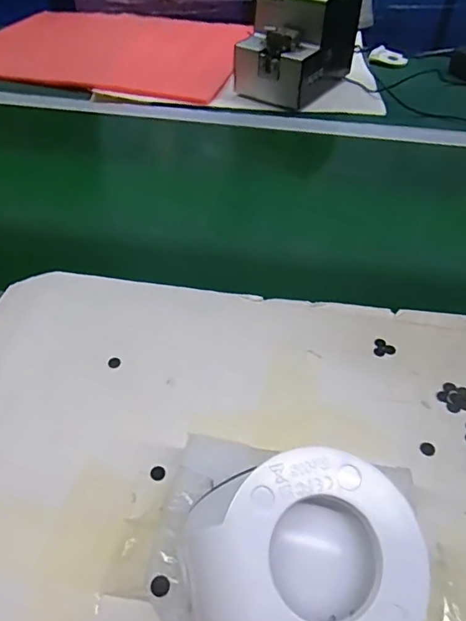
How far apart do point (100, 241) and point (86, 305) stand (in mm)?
778

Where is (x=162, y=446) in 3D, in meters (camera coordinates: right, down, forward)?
(-0.052, 0.101, 0.352)

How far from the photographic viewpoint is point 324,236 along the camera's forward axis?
127.9 cm

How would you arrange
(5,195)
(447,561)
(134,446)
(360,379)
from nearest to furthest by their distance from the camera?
(447,561), (134,446), (360,379), (5,195)

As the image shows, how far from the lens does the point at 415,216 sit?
118.7cm

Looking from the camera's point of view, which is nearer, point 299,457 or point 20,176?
point 299,457

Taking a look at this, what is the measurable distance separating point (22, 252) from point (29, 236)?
37 mm

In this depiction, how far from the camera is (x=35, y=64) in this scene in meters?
0.928

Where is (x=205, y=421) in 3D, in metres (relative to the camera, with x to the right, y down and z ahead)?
(-0.021, 0.085, 0.363)

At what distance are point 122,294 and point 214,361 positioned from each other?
0.120m

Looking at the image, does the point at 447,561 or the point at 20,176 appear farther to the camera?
the point at 20,176

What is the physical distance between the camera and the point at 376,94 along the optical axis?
2.677 ft

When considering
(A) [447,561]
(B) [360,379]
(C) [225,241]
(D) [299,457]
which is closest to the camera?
(D) [299,457]

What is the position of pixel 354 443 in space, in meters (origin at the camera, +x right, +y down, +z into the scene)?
(0.091, 0.100, 0.360)

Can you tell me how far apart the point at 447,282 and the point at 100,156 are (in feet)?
2.861

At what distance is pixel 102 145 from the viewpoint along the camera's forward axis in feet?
3.567

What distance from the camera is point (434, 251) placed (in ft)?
3.868

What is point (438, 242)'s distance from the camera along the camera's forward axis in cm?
117.2

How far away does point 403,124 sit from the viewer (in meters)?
0.762

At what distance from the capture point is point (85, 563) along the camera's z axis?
29.7 centimetres

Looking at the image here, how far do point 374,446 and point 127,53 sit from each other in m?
0.916

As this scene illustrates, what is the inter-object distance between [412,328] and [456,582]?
0.679 feet

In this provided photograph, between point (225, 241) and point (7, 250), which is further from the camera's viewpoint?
point (225, 241)
